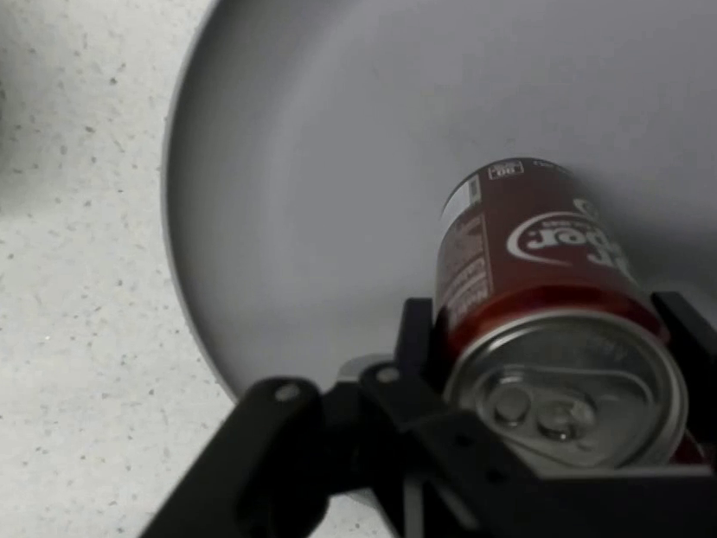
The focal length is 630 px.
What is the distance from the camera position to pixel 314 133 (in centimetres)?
23.4

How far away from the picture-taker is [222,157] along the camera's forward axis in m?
0.234

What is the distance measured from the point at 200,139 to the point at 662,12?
16.9 cm

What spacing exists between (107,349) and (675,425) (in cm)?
21.8

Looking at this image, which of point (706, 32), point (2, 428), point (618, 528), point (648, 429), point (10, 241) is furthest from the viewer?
point (2, 428)

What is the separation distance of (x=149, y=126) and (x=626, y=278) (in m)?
0.179

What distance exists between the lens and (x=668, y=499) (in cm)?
8.5

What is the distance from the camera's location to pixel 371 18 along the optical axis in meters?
0.221

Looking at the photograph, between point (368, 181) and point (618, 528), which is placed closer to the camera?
point (618, 528)

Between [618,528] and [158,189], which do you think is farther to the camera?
[158,189]

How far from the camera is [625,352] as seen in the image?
0.428 feet

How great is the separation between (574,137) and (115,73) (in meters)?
0.168

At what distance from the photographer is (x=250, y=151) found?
0.772 ft

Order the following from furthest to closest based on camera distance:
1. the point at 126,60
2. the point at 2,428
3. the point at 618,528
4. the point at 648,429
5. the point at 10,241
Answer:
the point at 2,428
the point at 10,241
the point at 126,60
the point at 648,429
the point at 618,528

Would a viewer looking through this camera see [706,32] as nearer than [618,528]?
No

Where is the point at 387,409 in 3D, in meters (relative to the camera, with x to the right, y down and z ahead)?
(0.005, 0.024, 0.109)

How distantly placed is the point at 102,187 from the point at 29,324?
66 mm

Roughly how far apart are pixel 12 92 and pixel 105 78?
3.4 centimetres

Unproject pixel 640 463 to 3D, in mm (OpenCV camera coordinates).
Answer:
(64, 44, 138)

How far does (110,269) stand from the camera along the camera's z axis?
0.259 m

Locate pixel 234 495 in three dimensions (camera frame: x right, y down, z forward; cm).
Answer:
(-1.7, 3.2, 9.2)

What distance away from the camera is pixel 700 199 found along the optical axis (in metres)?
0.229

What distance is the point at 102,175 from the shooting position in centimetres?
24.8
